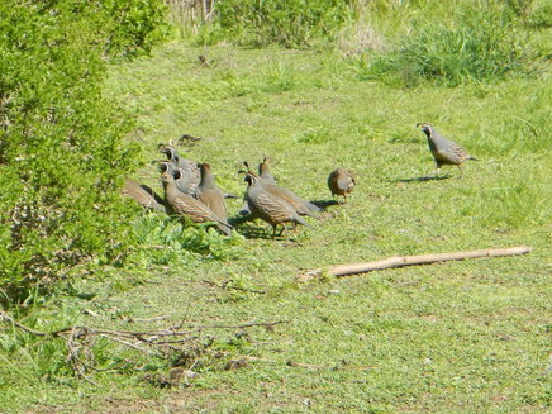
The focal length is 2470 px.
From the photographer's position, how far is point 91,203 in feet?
43.6

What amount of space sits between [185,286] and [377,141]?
791 centimetres

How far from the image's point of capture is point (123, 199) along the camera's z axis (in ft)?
47.2

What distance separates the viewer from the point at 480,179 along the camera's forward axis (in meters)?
20.1

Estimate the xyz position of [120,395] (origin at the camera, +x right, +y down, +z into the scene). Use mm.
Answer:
(-749, 912, 11941)

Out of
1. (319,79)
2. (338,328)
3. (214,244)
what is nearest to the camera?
(338,328)

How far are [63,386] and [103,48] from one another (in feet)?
36.4

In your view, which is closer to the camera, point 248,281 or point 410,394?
point 410,394

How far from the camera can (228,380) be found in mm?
12201

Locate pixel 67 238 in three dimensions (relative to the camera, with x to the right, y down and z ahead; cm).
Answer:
(-111, 17, 1320)

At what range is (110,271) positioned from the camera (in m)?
15.2

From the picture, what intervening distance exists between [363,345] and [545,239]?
392 cm

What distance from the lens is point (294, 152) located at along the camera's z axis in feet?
74.0

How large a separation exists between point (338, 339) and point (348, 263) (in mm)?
2766

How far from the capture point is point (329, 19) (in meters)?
31.3

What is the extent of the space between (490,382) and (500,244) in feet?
15.7

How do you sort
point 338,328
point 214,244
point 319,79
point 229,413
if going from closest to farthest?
point 229,413
point 338,328
point 214,244
point 319,79

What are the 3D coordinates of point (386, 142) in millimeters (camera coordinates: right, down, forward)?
(1024, -597, 22939)

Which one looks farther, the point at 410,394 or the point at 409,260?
the point at 409,260

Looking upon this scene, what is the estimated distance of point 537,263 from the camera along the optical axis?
1571 centimetres

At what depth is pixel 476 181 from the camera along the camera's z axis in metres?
19.9

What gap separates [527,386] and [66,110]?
3.26 m
